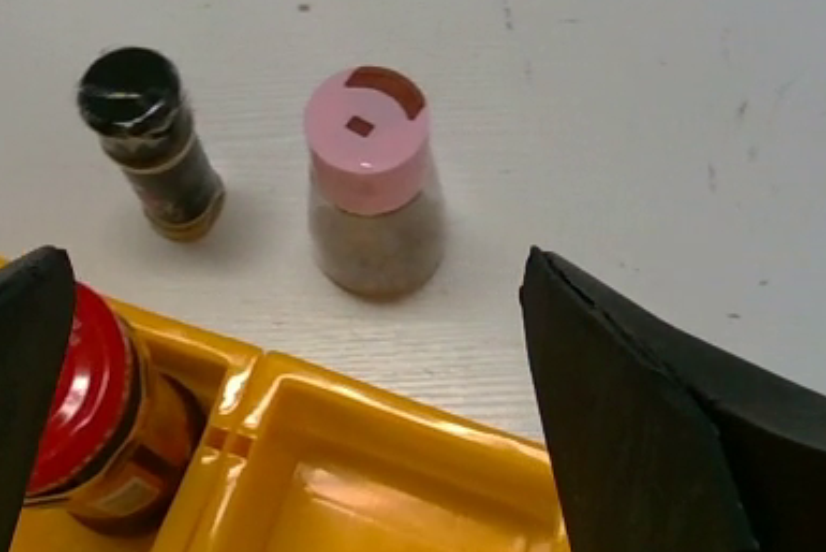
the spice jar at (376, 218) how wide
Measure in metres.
0.049 metres

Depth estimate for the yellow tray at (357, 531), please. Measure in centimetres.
34.0 centimetres

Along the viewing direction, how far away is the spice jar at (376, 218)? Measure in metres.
0.326 metres

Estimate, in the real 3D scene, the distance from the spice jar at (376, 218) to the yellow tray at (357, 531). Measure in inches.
5.1 inches

